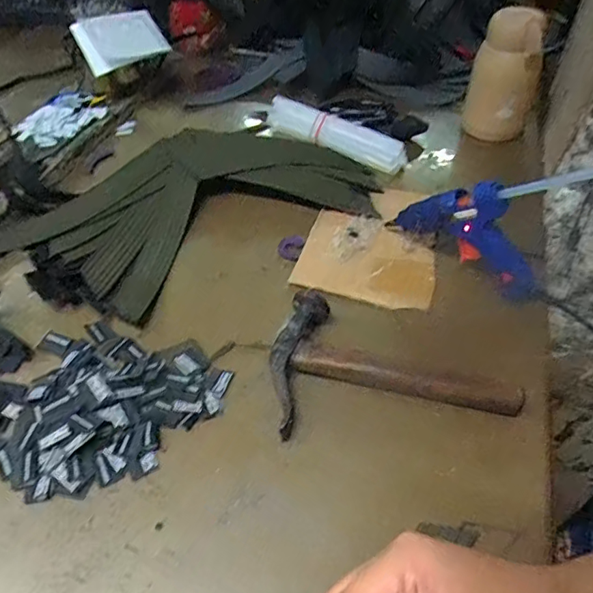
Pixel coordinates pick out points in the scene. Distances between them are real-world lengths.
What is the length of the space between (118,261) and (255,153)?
7.19 inches

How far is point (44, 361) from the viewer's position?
1.396 ft

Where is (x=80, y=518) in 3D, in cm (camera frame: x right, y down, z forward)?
(-14.1, 14.5, 33.9)

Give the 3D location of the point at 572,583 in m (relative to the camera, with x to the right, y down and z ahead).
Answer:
(0.123, 0.128, 0.232)

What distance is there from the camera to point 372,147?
595 millimetres

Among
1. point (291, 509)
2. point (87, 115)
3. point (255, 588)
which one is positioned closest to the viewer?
point (255, 588)

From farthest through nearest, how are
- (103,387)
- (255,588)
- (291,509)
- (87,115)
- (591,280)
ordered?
(87,115) > (591,280) > (103,387) > (291,509) > (255,588)

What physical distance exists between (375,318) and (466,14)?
21.21 inches

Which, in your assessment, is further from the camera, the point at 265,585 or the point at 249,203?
the point at 249,203

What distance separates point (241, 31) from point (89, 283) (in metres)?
0.541

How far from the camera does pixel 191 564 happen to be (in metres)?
0.321

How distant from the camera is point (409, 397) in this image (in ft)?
1.296

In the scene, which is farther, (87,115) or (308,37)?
(308,37)

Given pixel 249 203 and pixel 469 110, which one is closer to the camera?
pixel 249 203

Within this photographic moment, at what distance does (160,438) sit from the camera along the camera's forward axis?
0.375 metres

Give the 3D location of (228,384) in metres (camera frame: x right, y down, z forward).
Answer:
(-0.053, 0.069, 0.406)

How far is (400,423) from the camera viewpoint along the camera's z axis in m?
0.387

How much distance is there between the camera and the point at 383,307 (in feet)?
1.521

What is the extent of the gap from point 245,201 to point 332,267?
0.440 feet

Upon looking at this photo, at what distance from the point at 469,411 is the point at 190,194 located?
0.348 m

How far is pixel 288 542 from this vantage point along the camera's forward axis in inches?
13.11

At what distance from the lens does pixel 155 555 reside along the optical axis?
32.4cm

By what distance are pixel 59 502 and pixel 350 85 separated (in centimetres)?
64.4
